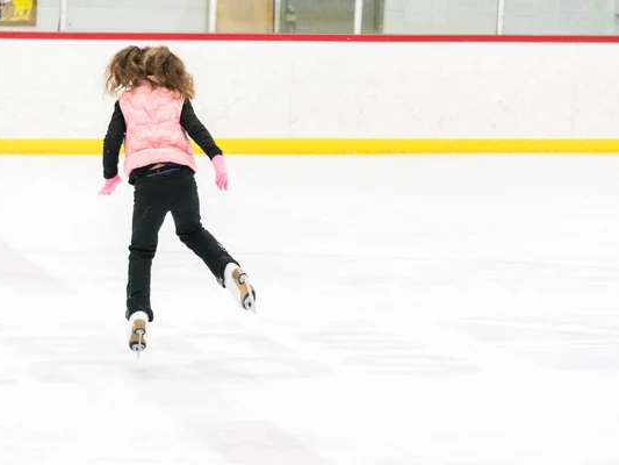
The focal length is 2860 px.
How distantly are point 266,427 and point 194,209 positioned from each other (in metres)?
1.62

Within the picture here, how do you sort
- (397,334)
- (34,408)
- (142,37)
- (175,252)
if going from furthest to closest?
1. (142,37)
2. (175,252)
3. (397,334)
4. (34,408)

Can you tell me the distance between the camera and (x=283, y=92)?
67.0ft

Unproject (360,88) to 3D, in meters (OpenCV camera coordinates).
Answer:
(0.37, -1.04, 20.76)

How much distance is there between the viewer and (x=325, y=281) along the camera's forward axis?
10.9m

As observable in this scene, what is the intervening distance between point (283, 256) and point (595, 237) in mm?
2056

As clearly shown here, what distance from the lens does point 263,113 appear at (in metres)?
20.3

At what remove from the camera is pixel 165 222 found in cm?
1379

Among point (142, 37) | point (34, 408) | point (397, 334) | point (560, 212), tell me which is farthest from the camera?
point (142, 37)

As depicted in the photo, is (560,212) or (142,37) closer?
(560,212)

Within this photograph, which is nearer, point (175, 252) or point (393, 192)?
point (175, 252)

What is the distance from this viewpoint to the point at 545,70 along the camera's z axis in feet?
70.0

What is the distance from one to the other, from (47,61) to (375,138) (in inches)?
101

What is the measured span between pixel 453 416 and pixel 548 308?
3114mm

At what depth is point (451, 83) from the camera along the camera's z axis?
2102 centimetres

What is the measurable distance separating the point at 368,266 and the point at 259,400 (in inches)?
178

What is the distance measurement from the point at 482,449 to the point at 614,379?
1509 mm

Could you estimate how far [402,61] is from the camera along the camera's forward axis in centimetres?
2090

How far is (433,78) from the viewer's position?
21.0m

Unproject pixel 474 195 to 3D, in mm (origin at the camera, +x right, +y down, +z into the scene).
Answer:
(955, -212, 16575)

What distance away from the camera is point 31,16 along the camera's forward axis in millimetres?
20180

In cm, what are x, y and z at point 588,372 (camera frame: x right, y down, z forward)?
(78, 39, 796)

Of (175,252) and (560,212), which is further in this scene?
(560,212)
